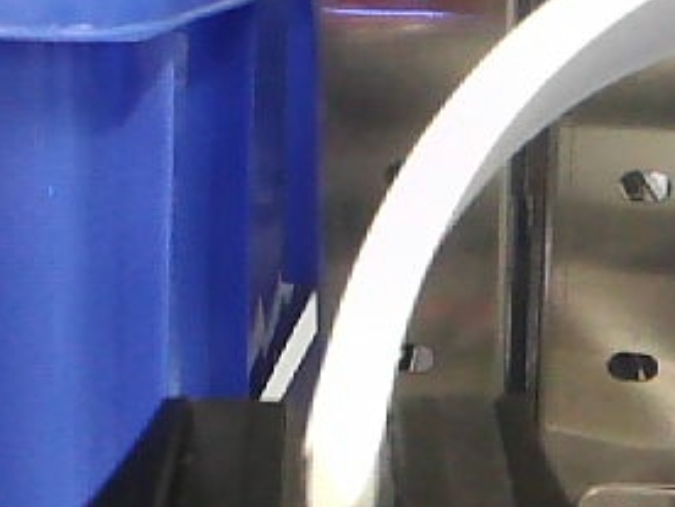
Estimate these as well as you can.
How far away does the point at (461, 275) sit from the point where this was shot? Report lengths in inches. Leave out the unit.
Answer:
12.2
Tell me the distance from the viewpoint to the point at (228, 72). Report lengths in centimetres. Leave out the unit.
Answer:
32.8
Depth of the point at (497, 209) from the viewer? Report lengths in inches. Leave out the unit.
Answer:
12.0
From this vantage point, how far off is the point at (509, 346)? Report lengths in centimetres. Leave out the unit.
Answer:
32.1
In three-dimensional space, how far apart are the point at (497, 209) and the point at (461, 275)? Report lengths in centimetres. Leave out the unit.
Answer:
2.0
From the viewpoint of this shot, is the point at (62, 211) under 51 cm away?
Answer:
yes
